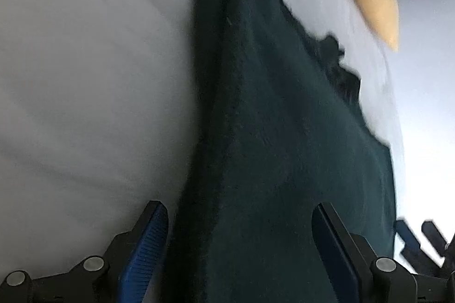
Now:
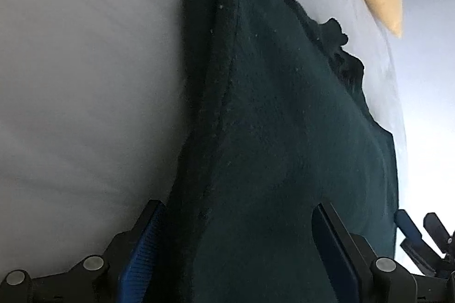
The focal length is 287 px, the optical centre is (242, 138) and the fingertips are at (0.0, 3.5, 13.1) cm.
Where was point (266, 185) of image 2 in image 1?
[267, 184]
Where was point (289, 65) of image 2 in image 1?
[290, 76]
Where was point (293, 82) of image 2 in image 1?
[291, 91]
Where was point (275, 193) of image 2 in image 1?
[275, 191]
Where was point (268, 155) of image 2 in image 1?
[269, 156]
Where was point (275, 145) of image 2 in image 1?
[276, 147]
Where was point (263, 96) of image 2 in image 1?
[267, 103]
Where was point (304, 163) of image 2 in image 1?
[303, 168]
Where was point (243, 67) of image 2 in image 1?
[248, 76]
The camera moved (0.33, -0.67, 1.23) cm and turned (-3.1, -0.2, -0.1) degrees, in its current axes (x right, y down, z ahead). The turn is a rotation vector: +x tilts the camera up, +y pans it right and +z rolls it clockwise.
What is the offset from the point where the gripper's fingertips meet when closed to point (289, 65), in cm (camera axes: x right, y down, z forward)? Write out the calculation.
Match in image 1: (290, 76)
Lens distortion: small
Without the rotation = (290, 76) rotated by (3.1, 0.2, 0.1) degrees = (292, 60)
Shift in y = 60 - 65 = -5 px, too small to triangulate
Depth by eye ≈ 19.0 cm
Right of the camera ≈ 3.2 cm
Down from the camera ≈ -5.0 cm
From the fingertips = (right, down, depth) - fingertips = (3.2, -5.0, 19.0) - (0.0, 3.5, 13.1) = (3.2, -8.5, 5.9) cm
Between the fingers? no
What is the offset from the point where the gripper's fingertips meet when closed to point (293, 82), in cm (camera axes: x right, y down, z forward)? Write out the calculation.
Match in image 1: (291, 91)
Lens distortion: small
Without the rotation = (291, 91) rotated by (3.1, 0.2, 0.1) degrees = (293, 75)
Shift in y = 75 - 82 = -7 px, too small to triangulate
Depth by eye ≈ 19.1 cm
Right of the camera = (x - centre x) · depth / focal length = (293 - 242) · 19.1 / 287 = 3.4 cm
Down from the camera = (y - centre y) · depth / focal length = (82 - 138) · 19.1 / 287 = -3.7 cm
From the fingertips = (right, down, depth) - fingertips = (3.4, -3.7, 19.1) - (0.0, 3.5, 13.1) = (3.4, -7.2, 6.0) cm
Between the fingers? no
